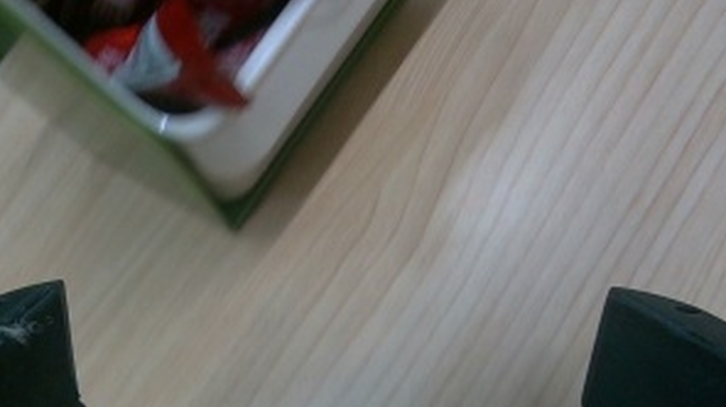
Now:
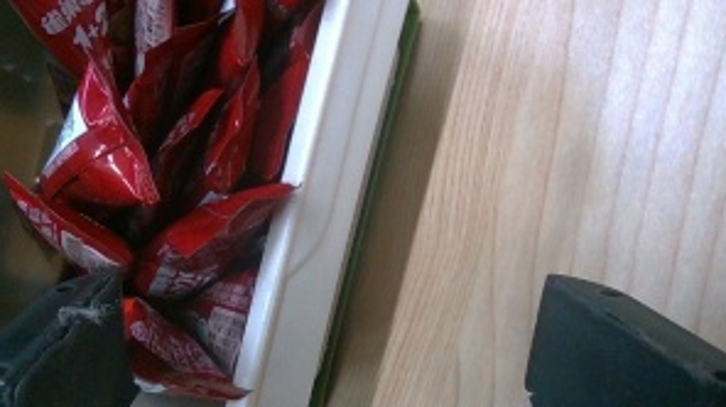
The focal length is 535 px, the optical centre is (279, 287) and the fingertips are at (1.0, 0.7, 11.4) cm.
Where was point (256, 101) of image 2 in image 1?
out of view
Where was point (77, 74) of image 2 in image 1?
out of view
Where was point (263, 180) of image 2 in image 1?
out of view
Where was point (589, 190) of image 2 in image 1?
[521, 91]
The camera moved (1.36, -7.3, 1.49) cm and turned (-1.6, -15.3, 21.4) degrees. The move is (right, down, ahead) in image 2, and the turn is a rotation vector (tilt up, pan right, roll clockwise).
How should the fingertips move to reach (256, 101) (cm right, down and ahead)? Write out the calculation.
Same point in image 1: out of view, so can't triangulate
Depth by eye ≈ 12.1 cm
Right of the camera = (x − centre x) × depth ÷ focal length = (256 − 279) × 12.1 ÷ 535 = -0.5 cm
Down from the camera = (y − centre y) × depth ÷ focal length = (101 − 287) × 12.1 ÷ 535 = -4.2 cm
Offset = (right, down, depth) − fingertips = (-0.5, -4.2, 12.1) − (1.0, 0.7, 11.4) = (-1.5, -4.9, 0.7) cm
If I closed now, would that point be between the fingertips? no
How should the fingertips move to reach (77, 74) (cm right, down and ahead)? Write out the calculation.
Same point in image 1: out of view, so can't triangulate
Depth by eye ≈ 12.1 cm
Right of the camera = (x − centre x) × depth ÷ focal length = (77 − 279) × 12.1 ÷ 535 = -4.6 cm
Down from the camera = (y − centre y) × depth ÷ focal length = (74 − 287) × 12.1 ÷ 535 = -4.8 cm
Offset = (right, down, depth) − fingertips = (-4.6, -4.8, 12.1) − (1.0, 0.7, 11.4) = (-5.6, -5.5, 0.7) cm
If I closed now, would that point be between the fingertips? no
